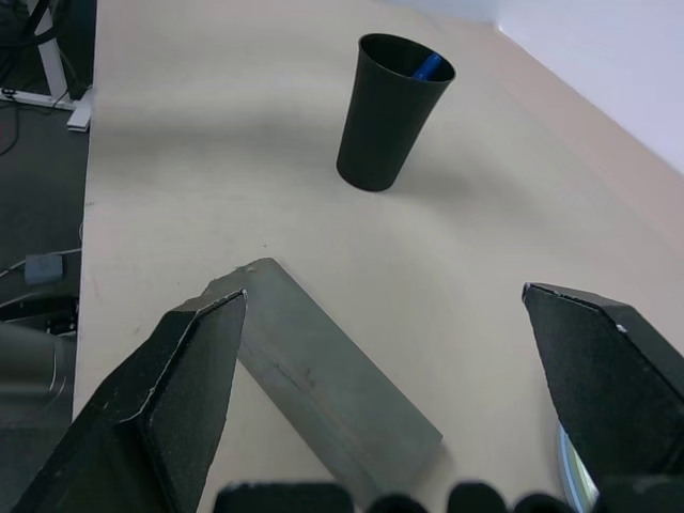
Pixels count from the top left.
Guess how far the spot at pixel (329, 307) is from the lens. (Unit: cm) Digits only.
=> 28.6
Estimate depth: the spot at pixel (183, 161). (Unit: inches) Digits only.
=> 13.6
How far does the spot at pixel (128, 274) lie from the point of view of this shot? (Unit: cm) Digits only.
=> 26.5
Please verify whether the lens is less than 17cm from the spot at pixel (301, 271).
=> No
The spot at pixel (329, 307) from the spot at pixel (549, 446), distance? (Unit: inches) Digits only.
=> 6.3
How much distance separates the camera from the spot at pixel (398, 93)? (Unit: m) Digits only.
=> 0.301
